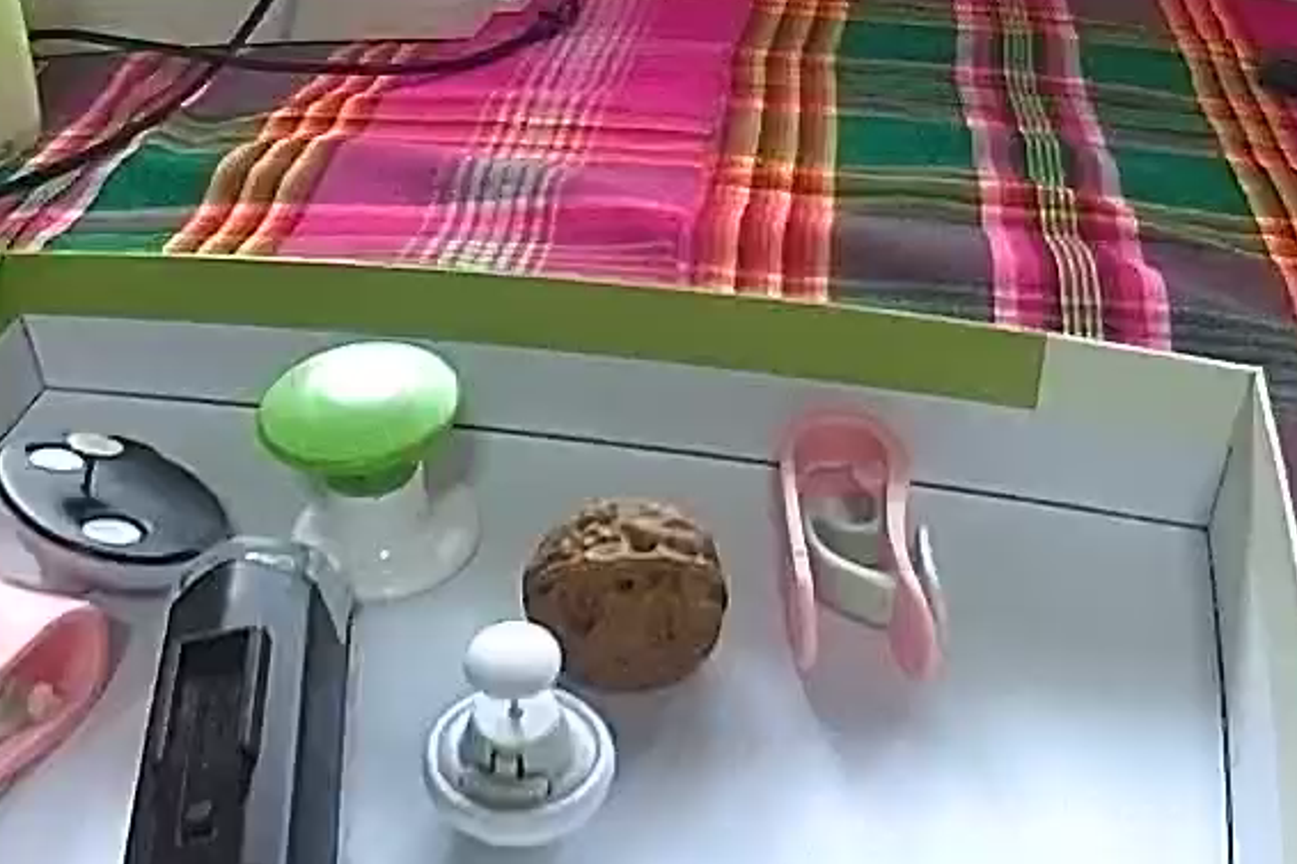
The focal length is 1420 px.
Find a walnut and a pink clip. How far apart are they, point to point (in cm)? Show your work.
Walnut: pixel (633, 578), depth ≈ 20.1 cm
Pink clip: pixel (10, 670), depth ≈ 21.2 cm
Gap in the image plane ≈ 9.6 cm
Depth gap = 21.2 - 20.1 = 1.1 cm
Straight-line distance = √(gap in the image plane² + depth gap²) = √(9.6² + 1.1²) = 9.7 cm
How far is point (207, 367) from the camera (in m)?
0.275
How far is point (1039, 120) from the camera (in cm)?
35.0
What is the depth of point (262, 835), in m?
0.177
